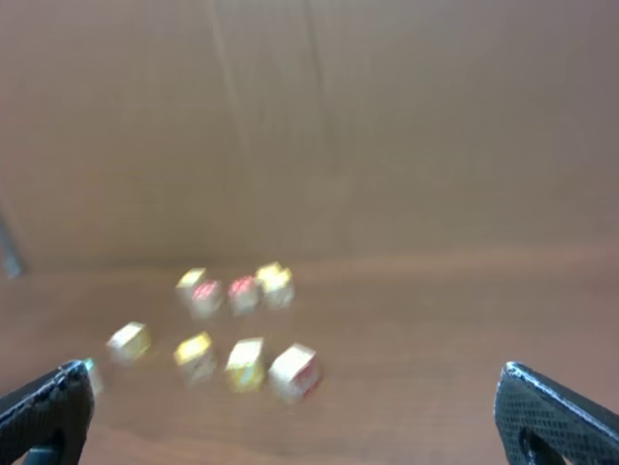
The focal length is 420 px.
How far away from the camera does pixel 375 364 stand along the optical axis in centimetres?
41.1

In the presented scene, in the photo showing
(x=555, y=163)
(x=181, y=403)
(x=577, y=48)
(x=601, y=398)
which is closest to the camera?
(x=601, y=398)

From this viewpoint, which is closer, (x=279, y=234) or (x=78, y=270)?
(x=279, y=234)

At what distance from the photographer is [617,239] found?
539 mm

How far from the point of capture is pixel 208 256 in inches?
30.10

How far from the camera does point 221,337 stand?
51.2 centimetres

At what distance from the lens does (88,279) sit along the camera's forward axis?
31.82 inches

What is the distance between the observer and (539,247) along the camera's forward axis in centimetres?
56.3

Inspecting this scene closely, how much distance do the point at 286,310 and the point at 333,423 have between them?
20.2 cm

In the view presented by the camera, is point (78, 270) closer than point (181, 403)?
No

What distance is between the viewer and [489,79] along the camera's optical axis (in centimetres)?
52.0

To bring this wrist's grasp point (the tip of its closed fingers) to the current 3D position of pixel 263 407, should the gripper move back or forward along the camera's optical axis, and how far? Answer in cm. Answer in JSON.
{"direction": "forward", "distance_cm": 29.1}

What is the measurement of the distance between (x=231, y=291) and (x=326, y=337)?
0.698ft

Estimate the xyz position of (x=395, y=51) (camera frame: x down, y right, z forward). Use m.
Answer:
(-0.232, 0.109, 0.538)

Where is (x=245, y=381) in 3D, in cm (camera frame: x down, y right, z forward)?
(15.0, -6.4, 41.7)

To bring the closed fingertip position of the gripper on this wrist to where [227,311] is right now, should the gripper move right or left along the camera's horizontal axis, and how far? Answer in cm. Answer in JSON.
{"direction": "left", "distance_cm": 10.9}

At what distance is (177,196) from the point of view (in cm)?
73.5

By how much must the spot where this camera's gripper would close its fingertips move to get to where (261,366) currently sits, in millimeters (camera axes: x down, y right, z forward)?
(101, -45, 327)

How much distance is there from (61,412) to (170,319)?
0.528 metres

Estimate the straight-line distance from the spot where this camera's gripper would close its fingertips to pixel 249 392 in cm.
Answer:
34.3

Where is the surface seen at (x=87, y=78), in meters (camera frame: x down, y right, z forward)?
(-0.265, -0.383, 0.697)

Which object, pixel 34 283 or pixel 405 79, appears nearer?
pixel 405 79

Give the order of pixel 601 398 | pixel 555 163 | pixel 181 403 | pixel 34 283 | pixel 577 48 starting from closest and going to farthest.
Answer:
1. pixel 601 398
2. pixel 181 403
3. pixel 577 48
4. pixel 555 163
5. pixel 34 283

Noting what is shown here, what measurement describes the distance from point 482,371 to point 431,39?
39.0 centimetres

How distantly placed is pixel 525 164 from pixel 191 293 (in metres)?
0.490

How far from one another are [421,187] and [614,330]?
0.284 meters

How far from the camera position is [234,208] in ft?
2.320
